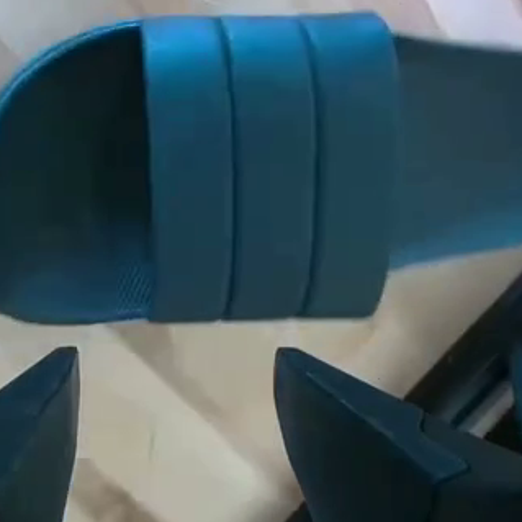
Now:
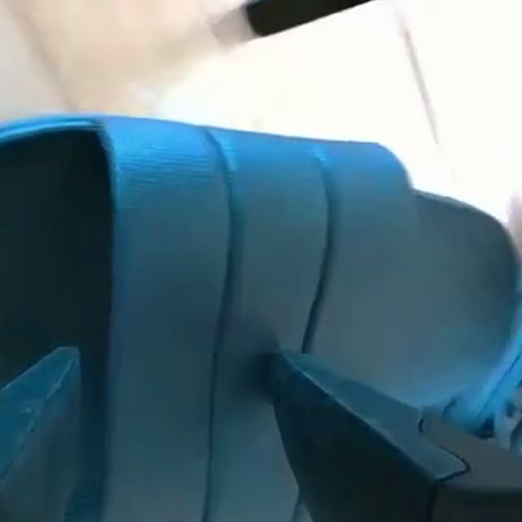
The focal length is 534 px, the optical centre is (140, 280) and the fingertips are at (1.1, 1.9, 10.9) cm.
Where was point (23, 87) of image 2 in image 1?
[105, 2]
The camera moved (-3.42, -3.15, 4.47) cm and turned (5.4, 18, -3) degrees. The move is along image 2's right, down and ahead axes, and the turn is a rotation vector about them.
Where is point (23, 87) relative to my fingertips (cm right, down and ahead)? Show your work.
Same point in image 1: (105, 2)
Lens distortion: small
Corrected for the turn = (105, 2) rotated by (-5.4, -18, 3) degrees = (-53, 41)
Shift in x = -53 − 23 = -76 px
Pixels from centre = -53 − 140 = -193 px
Depth = (focal length × move right − pixels from centre × move ahead) / shift = (534 × (-3.42) − (-193) × 4.47) / (-76) = (-1826.28 − (-862.71)) / (-76) = -963.57 / (-76) = 12.7 cm
Right of the camera = (x − centre x) × depth / focal length = (23 − 140) × 12.7 / 534 = -2.8 cm
Down from the camera = (y − centre y) × depth / focal length = (87 − 280) × 12.7 / 534 = -4.6 cm
Offset = (right, down, depth) − fingertips = (-2.8, -4.6, 12.7) − (1.1, 1.9, 10.9) = (-3.9, -6.5, 1.8) cm
Is that point where the fingertips would close? no
